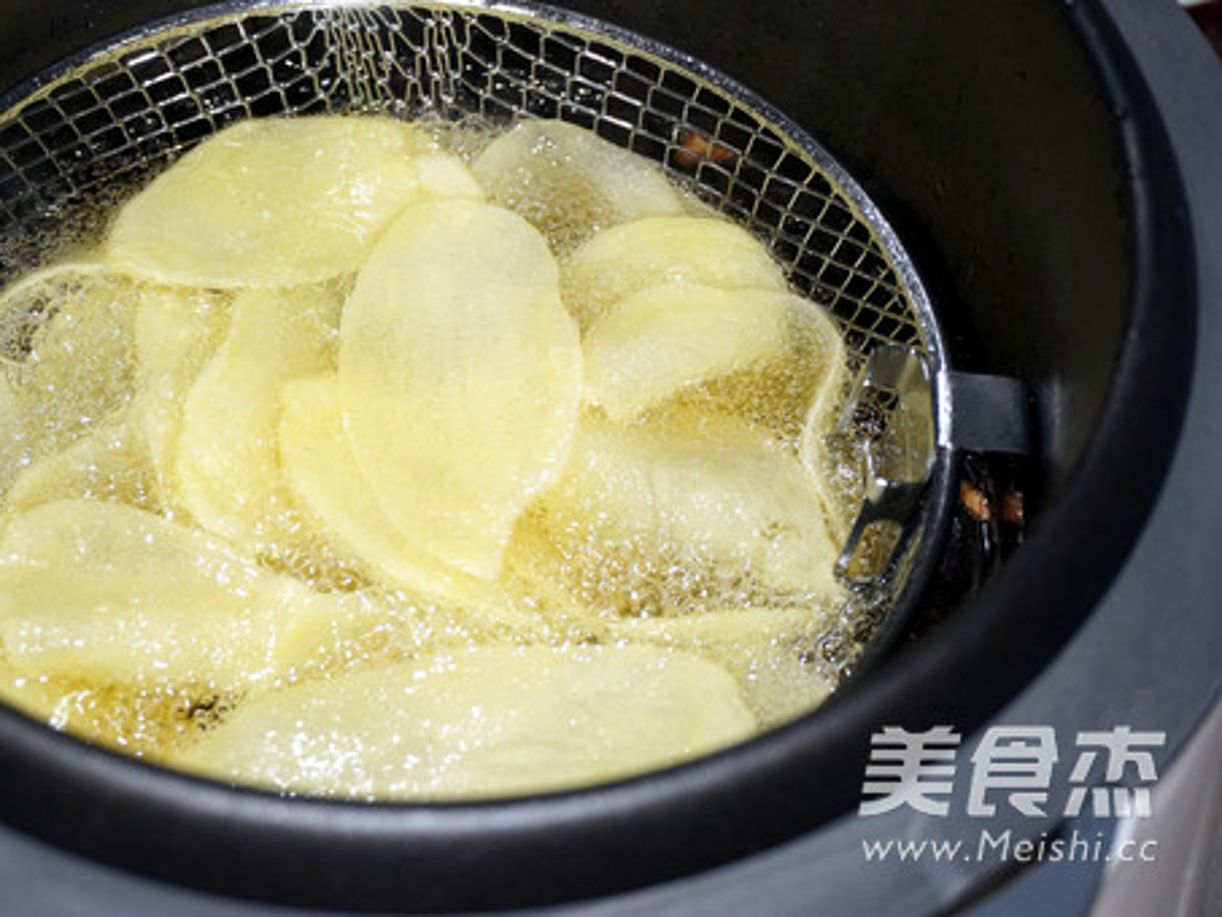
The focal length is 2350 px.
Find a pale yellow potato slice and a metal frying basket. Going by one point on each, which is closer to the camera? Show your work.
Pale yellow potato slice: at (481, 726), depth ~ 34.5 cm
Metal frying basket: at (405, 76), depth ~ 46.8 cm
Depths: 34.5 < 46.8
Closer: pale yellow potato slice
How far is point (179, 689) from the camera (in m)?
0.366
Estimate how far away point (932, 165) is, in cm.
43.2
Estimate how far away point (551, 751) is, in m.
0.342
